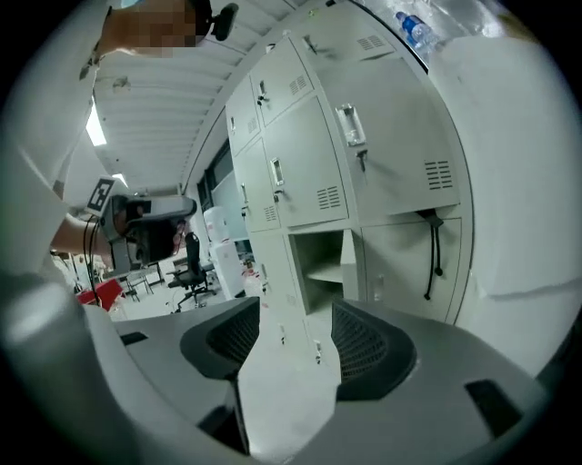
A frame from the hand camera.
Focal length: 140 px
Work out how far the spot at pixel (285, 153) is from the camera's viewpoint. Answer in cm.
Answer:
46.0 cm
Work out how far the spot at pixel (312, 211) is from the camera's viewpoint. Answer in cm.
Answer:
44.8 cm
Work out how far the spot at pixel (271, 264) is from the camera's viewpoint. Answer in cm.
Answer:
69.2 cm
